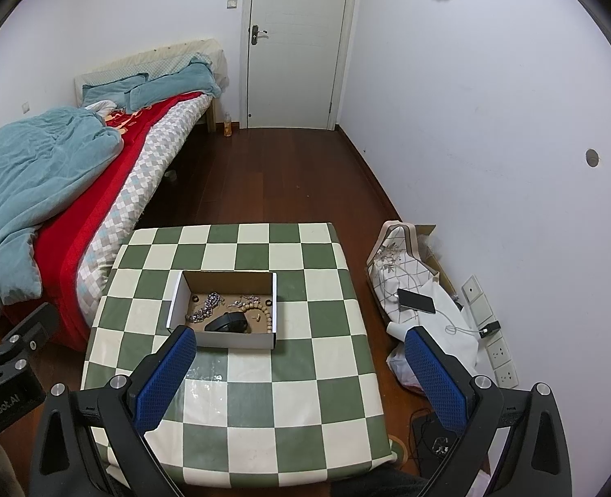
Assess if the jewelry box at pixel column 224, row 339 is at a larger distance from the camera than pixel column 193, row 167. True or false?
False.
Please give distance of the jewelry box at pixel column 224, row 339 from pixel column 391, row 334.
About 0.565 m.
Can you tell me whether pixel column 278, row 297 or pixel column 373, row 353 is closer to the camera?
Pixel column 278, row 297.
